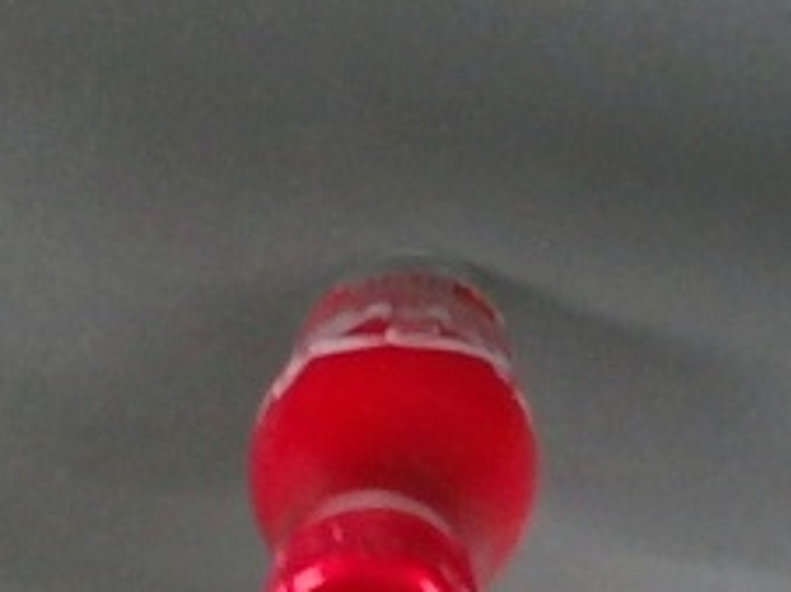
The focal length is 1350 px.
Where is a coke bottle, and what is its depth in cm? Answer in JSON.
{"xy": [390, 457], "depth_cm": 20.7}
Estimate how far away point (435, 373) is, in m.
0.22
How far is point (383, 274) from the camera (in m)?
0.34
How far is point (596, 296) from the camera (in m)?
0.33
